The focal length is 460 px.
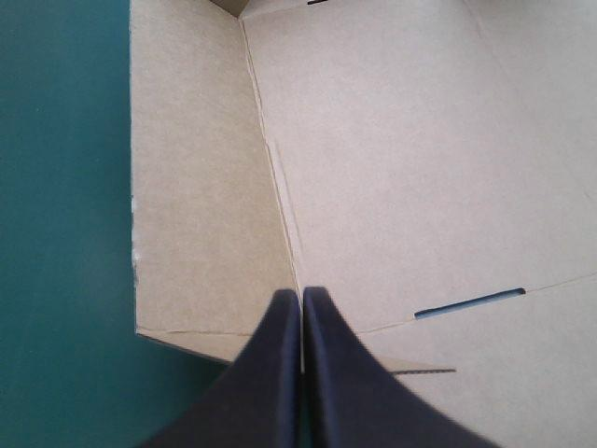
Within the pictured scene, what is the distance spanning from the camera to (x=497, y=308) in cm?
25.6

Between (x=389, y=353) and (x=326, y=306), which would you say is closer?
(x=326, y=306)

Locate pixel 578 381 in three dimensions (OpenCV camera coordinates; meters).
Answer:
(0.143, 0.091, 0.234)

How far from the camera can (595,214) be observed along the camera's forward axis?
27.8 centimetres

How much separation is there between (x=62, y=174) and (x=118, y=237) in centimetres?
7.1

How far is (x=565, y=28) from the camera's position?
351 mm

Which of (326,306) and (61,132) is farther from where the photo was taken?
(61,132)

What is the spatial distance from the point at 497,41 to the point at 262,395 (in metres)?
0.354

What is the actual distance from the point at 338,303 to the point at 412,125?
0.453 feet

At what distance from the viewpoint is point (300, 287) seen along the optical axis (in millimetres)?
272

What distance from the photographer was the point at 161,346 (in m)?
0.264

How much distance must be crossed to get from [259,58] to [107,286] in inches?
8.08

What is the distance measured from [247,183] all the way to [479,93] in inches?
7.02

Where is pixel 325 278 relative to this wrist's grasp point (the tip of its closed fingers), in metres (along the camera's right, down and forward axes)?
(0.016, 0.015, 0.153)

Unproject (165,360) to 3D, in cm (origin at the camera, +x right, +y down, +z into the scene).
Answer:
(-7.2, 8.9, 25.8)

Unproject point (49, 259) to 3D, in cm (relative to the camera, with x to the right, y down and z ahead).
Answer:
(-15.5, 3.7, 29.5)

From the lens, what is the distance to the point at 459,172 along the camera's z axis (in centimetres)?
30.1

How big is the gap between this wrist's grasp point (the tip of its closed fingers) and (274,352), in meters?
0.035

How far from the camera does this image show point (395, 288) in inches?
10.51

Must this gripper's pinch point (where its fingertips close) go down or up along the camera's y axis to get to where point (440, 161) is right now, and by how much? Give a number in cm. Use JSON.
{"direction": "up", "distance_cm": 5.7}

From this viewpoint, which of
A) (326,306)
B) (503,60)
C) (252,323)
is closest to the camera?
(326,306)

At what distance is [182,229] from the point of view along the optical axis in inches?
8.93

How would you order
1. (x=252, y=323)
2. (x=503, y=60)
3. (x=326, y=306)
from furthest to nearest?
1. (x=503, y=60)
2. (x=252, y=323)
3. (x=326, y=306)

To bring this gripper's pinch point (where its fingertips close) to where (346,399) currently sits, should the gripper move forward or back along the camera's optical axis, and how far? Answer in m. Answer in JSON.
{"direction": "back", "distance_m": 0.050}

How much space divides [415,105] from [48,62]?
0.981ft

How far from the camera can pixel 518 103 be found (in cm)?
32.3
